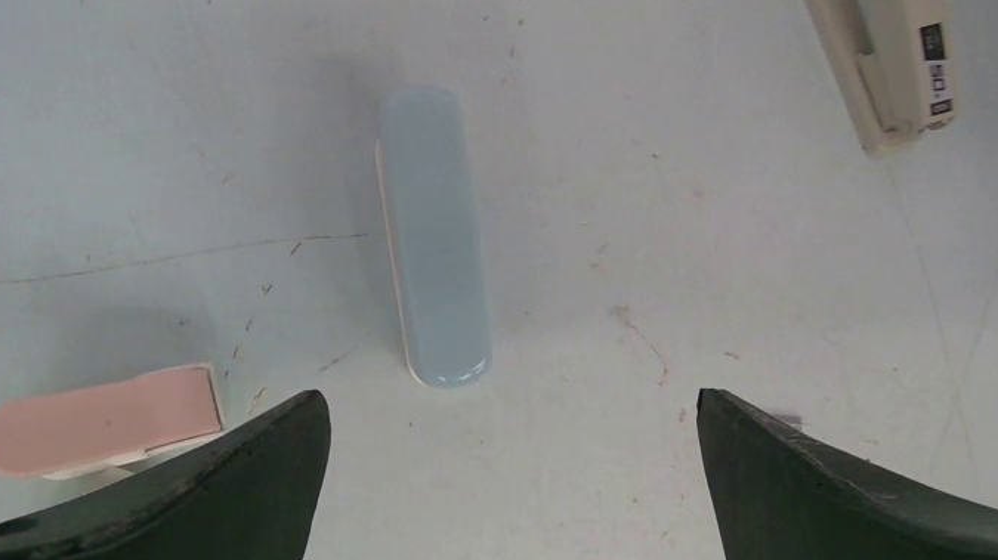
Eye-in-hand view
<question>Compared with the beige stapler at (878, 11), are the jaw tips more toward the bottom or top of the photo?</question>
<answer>Bottom</answer>
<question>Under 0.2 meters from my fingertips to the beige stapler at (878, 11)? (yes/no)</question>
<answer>No</answer>
